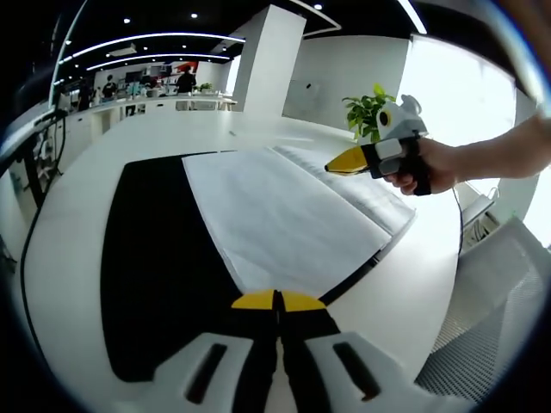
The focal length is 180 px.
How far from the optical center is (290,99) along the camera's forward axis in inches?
126.75

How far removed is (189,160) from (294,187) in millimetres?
184

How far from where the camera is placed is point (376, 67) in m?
1.88

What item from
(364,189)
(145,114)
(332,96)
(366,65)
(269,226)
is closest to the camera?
(269,226)

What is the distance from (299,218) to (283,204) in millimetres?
29

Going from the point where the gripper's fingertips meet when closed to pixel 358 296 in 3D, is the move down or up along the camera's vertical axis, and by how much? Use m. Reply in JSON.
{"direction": "down", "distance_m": 0.020}

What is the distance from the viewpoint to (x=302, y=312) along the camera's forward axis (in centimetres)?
7.9

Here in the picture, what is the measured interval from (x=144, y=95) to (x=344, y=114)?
3425 mm

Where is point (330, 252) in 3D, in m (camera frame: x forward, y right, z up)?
(0.166, 0.050, -0.044)

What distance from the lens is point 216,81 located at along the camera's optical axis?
5.45m

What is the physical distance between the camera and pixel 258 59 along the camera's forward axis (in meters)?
2.06

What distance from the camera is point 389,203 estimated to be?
27.9 cm

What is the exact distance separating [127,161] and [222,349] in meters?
0.35

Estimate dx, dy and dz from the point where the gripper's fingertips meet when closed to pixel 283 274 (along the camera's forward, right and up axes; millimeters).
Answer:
(23, 1, 5)

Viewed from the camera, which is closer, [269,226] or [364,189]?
[269,226]

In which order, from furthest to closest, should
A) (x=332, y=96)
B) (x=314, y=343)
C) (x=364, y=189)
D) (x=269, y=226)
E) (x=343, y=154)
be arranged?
(x=332, y=96) > (x=364, y=189) > (x=343, y=154) > (x=269, y=226) > (x=314, y=343)

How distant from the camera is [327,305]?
0.404ft

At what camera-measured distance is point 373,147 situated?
193 millimetres

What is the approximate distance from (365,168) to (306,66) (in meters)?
3.96

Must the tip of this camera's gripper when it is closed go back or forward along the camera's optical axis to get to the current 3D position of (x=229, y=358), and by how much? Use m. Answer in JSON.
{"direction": "back", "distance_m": 0.071}

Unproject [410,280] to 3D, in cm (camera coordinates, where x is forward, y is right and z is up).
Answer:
(15.4, 15.1, -8.5)

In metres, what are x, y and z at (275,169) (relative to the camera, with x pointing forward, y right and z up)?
(0.291, -0.003, 0.060)

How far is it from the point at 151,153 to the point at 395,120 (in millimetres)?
428

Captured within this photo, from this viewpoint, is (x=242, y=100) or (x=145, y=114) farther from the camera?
(x=242, y=100)

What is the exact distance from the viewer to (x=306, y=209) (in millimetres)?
216

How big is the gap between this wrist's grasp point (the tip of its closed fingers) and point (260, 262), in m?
0.04

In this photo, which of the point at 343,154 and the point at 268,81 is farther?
the point at 268,81
